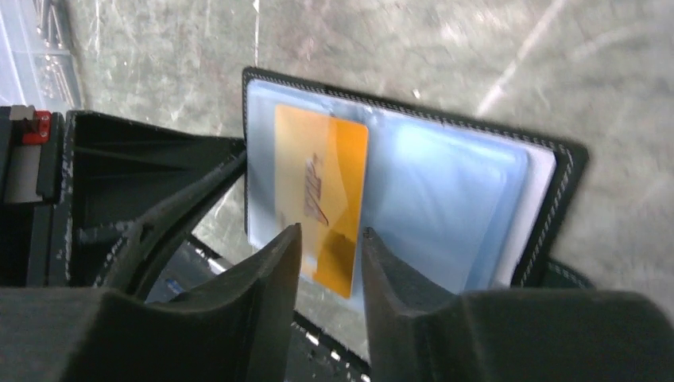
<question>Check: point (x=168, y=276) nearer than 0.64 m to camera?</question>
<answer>yes</answer>
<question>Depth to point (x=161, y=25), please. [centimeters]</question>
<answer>From where the picture was taken, point (x=161, y=25) is about 22 cm away.</answer>
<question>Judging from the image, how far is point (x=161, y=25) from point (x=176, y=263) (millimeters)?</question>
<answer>In the real scene, point (x=161, y=25) and point (x=176, y=263) are separated by 195 mm, point to point.</answer>
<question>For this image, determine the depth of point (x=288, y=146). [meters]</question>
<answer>The camera sees point (x=288, y=146) at a depth of 0.17 m.</answer>
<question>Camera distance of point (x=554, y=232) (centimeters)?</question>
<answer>Point (x=554, y=232) is at a depth of 12 cm.</answer>
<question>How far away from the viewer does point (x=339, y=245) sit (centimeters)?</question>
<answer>From where the picture was taken, point (x=339, y=245) is about 17 cm away.</answer>
